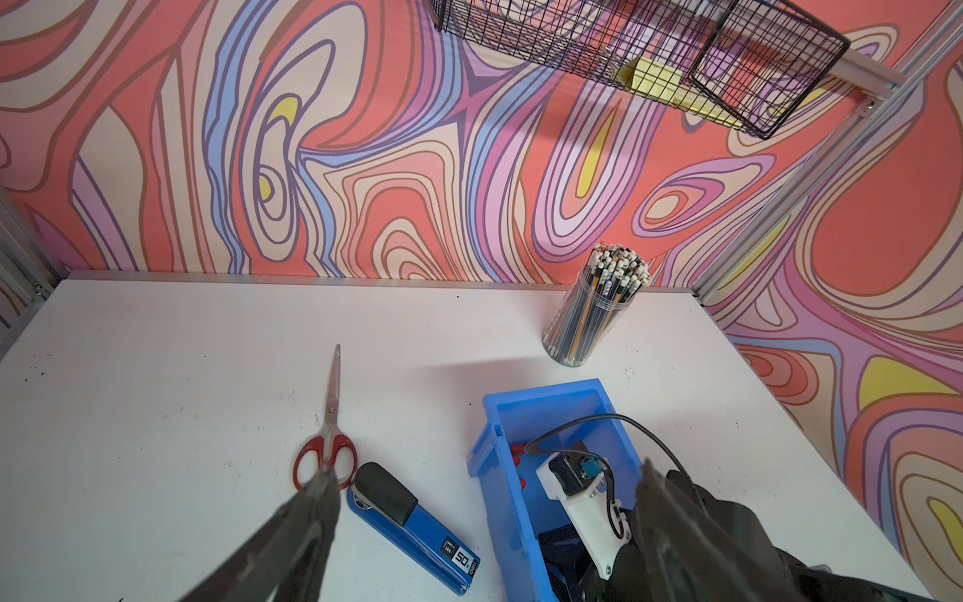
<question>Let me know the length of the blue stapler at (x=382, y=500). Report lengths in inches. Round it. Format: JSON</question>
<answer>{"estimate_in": 6}</answer>
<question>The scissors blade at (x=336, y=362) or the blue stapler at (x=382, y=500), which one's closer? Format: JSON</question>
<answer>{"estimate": "blue stapler"}</answer>
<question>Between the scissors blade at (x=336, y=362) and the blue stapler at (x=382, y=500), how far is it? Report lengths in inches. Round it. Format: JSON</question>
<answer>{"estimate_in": 8}</answer>
